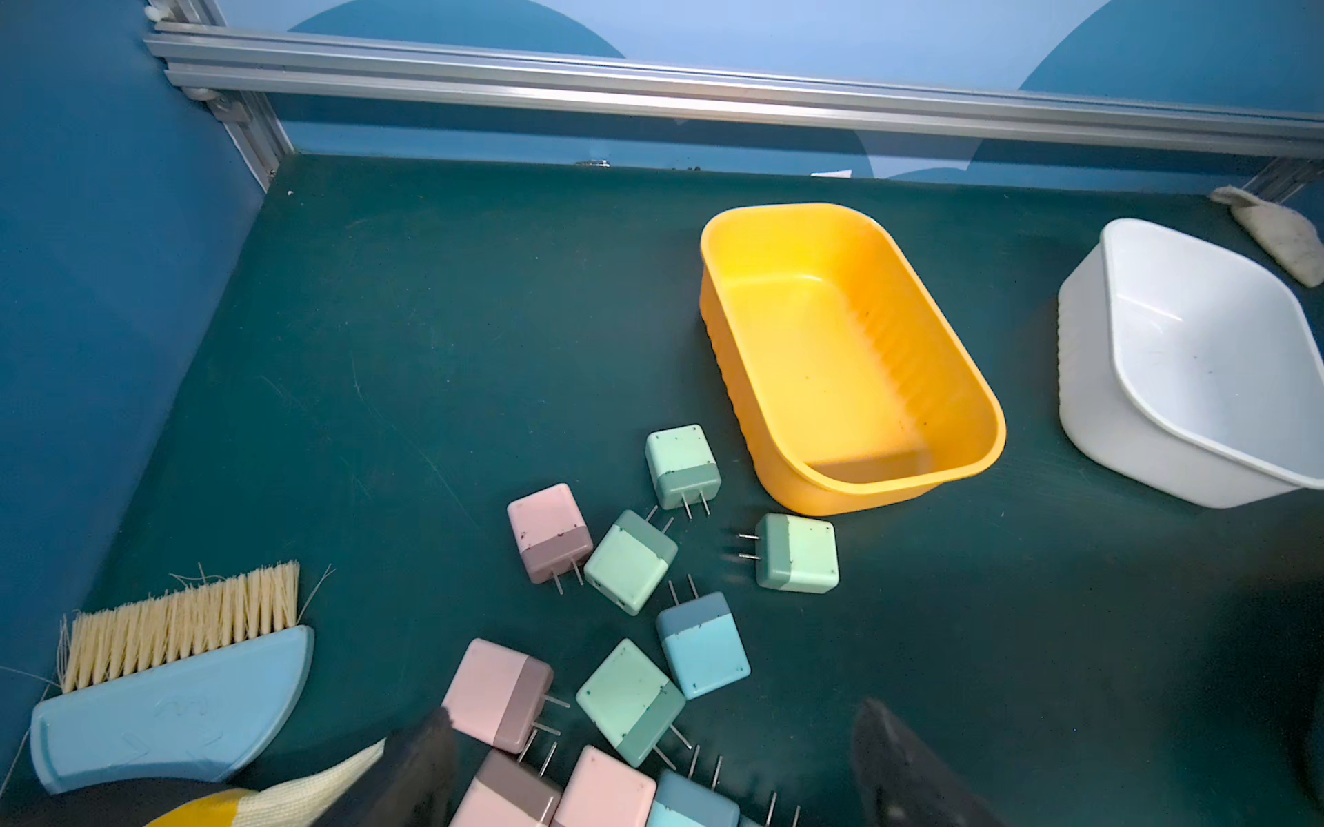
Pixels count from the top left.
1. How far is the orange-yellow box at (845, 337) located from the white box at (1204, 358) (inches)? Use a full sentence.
A straight line from the orange-yellow box at (845, 337) to the white box at (1204, 358) would be 13.5in long.
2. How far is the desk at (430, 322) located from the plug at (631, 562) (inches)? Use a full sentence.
A straight line from the desk at (430, 322) to the plug at (631, 562) would be 9.4in long.
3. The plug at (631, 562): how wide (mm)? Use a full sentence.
Edge to edge, the plug at (631, 562) spans 40mm.
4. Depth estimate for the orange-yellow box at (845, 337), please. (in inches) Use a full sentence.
In camera coordinates, the orange-yellow box at (845, 337) has a depth of 15.4in.
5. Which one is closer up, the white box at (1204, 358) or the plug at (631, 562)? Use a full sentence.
In the depth comparison of the white box at (1204, 358) and the plug at (631, 562), the closer one is the plug.
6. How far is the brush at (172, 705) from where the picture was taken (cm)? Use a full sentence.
The camera sees the brush at (172, 705) at a depth of 23.0cm.
